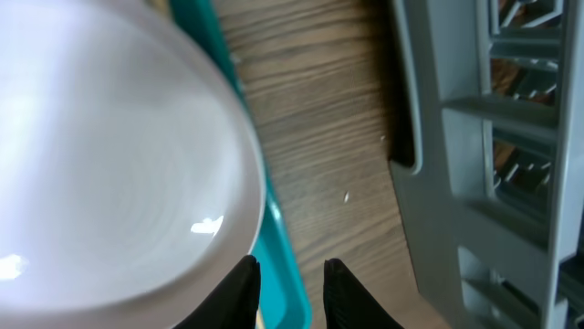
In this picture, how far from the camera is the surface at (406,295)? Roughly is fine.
Approx. 10 inches.
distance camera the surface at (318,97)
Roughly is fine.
Approx. 6 inches.
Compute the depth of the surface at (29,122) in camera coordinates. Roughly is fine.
Approx. 5 inches.
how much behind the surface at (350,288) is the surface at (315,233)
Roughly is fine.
Approx. 5 inches.
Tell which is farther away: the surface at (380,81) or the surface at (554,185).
The surface at (380,81).
